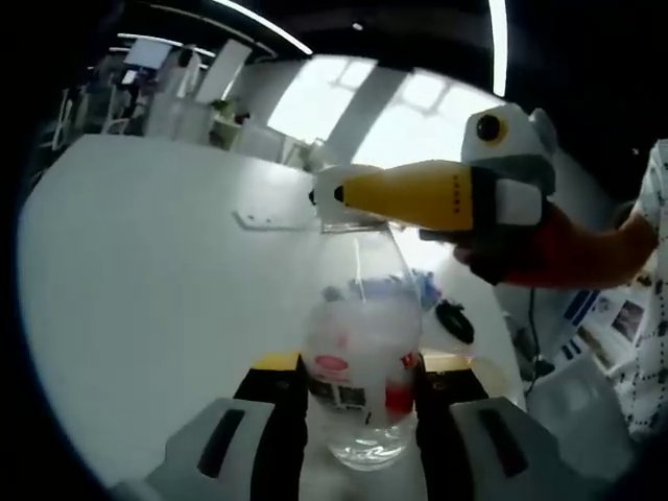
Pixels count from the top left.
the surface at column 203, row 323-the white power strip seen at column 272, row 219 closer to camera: surface at column 203, row 323
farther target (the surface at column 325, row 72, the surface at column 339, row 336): surface at column 325, row 72
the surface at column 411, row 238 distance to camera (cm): 101.1
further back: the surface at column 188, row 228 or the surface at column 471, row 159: surface at column 188, row 228
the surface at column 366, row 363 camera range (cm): 7.6
